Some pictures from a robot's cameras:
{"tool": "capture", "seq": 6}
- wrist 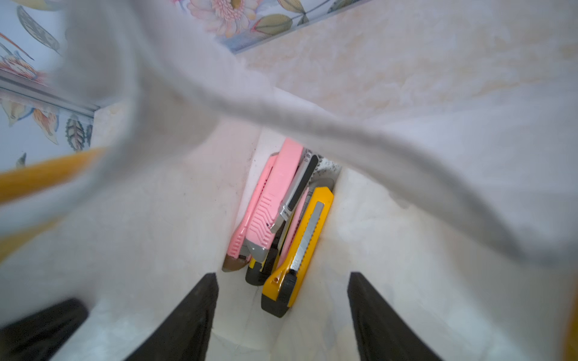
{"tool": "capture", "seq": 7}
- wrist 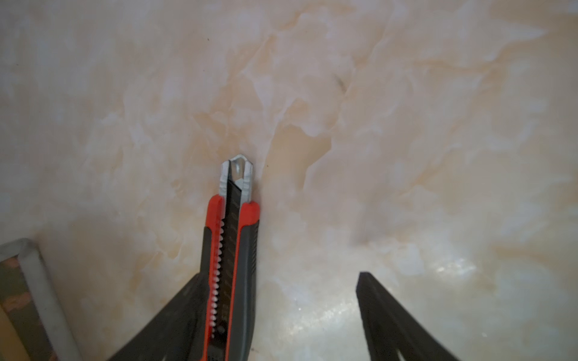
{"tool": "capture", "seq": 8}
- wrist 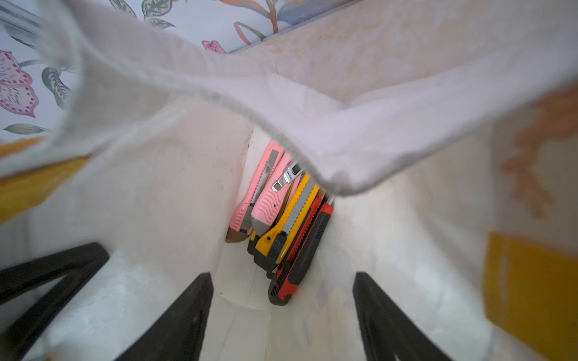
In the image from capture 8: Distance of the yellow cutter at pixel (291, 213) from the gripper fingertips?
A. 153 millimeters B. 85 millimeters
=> A
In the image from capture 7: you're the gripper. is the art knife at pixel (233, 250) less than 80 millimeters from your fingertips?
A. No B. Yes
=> B
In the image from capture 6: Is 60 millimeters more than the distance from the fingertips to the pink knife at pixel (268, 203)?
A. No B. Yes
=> A
